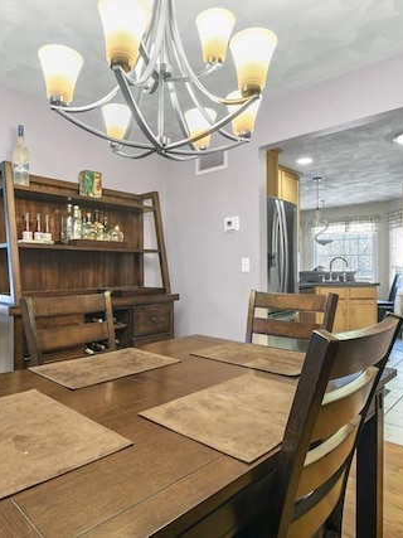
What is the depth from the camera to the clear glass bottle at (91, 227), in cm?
284.0
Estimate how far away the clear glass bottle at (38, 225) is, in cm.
265.6
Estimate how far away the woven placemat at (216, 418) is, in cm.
93.4
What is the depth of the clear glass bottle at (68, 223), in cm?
270.5
